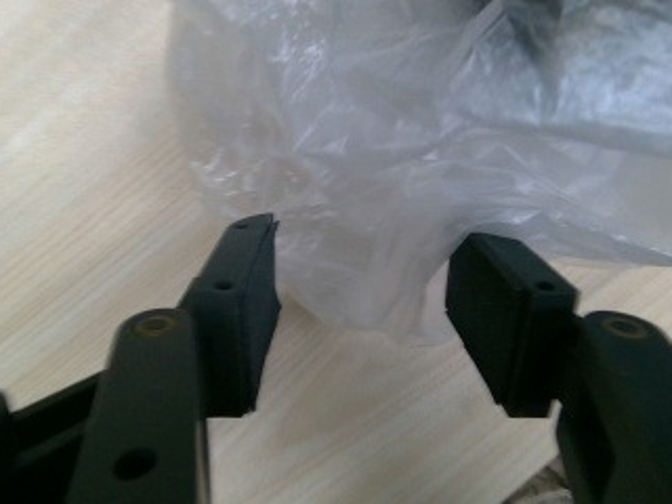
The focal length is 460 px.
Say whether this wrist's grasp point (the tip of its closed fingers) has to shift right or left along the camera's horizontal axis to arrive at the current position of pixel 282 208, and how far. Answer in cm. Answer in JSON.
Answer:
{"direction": "left", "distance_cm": 2.2}

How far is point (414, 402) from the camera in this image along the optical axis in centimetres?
14.8

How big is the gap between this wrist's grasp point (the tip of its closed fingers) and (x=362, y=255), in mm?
4

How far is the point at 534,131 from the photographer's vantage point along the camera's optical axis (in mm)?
102

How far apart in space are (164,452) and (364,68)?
0.089m

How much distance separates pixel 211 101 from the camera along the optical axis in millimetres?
113

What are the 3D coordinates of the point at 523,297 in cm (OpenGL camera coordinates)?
(3.2, -0.8, -7.7)

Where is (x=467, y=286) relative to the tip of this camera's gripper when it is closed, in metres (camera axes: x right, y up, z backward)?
(0.019, -0.005, 0.014)

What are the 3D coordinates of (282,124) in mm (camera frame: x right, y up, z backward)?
(-13, 30, -108)

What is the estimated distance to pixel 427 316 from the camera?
0.136 m

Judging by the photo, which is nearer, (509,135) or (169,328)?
(169,328)

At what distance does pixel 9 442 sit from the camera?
0.060m

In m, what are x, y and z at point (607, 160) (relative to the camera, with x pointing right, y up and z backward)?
(0.063, 0.021, -0.105)

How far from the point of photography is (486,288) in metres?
0.089

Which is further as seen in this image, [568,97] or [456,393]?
[456,393]

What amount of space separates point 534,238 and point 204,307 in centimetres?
7.3

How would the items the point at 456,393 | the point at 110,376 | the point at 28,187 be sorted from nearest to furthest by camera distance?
the point at 110,376, the point at 28,187, the point at 456,393

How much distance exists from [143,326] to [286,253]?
0.166 feet

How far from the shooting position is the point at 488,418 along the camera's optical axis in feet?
0.498

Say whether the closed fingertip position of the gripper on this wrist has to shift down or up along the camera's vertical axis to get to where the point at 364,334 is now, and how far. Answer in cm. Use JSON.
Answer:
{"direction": "down", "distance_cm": 2.4}

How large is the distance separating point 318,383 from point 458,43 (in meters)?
0.103

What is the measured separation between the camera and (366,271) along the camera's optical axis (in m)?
0.117

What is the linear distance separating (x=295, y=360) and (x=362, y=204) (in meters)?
0.059

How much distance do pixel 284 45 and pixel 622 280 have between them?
13.1cm

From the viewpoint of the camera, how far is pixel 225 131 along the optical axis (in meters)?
0.114

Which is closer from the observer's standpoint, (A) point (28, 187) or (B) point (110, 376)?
(B) point (110, 376)

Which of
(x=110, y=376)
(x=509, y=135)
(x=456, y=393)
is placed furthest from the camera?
(x=456, y=393)
